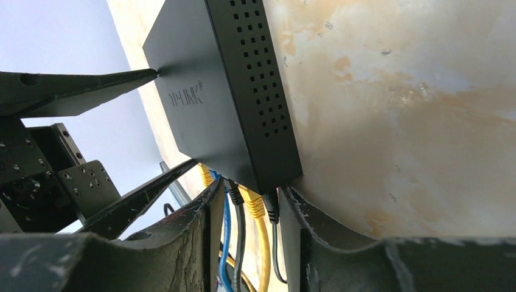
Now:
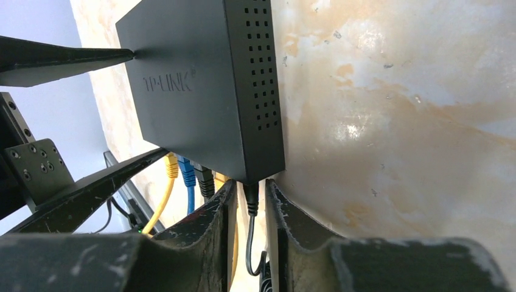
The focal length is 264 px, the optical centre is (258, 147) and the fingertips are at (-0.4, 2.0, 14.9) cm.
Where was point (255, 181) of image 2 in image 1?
[271, 188]
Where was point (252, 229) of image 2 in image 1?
[275, 236]
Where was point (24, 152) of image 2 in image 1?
[75, 173]
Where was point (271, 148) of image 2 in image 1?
[283, 154]
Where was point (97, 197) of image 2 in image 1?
[133, 209]
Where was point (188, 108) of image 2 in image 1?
[204, 120]
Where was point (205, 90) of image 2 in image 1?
[213, 101]
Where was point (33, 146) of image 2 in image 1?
[83, 168]
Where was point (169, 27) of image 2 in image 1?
[177, 45]
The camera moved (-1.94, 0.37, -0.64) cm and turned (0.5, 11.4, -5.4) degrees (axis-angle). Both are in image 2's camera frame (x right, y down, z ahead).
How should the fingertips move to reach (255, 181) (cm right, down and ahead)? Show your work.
Same point in image 1: (271, 188)
Lens distortion: small
Without the rotation = (271, 188) rotated by (-0.5, -11.4, 5.4) degrees = (214, 189)
Disparity in x = 214 - 255 = -41 px
Pixels from centre = 214 - 258 = -44 px
Depth = (focal length · move right - pixels from centre · move ahead) / disparity = (264 · (-1.94) - (-44) · (-0.64)) / (-41) = (-512.16 - 28.16) / (-41) = -540.32 / (-41) = 13.2 cm
Right of the camera = (x - centre x) · depth / focal length = (255 - 258) · 13.2 / 264 = -0.1 cm
Down from the camera = (y - centre y) · depth / focal length = (181 - 147) · 13.2 / 264 = 1.7 cm
Offset = (right, down, depth) - fingertips = (-0.1, 1.7, 13.2) - (-0.4, 2.0, 14.9) = (0.3, -0.3, -1.7) cm
Between the fingers? maybe
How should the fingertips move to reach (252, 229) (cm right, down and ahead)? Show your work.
Same point in image 1: (275, 236)
Lens distortion: small
Without the rotation = (275, 236) rotated by (-0.5, -11.4, 5.4) degrees = (214, 238)
Disparity in x = 214 - 252 = -38 px
Pixels from centre = 214 - 258 = -44 px
Depth = (focal length · move right - pixels from centre · move ahead) / disparity = (264 · (-1.94) - (-44) · (-0.64)) / (-38) = (-512.16 - 28.16) / (-38) = -540.32 / (-38) = 14.2 cm
Right of the camera = (x - centre x) · depth / focal length = (252 - 258) · 14.2 / 264 = -0.3 cm
Down from the camera = (y - centre y) · depth / focal length = (229 - 147) · 14.2 / 264 = 4.4 cm
Offset = (right, down, depth) - fingertips = (-0.3, 4.4, 14.2) - (-0.4, 2.0, 14.9) = (0.1, 2.4, -0.7) cm
Between the fingers? yes
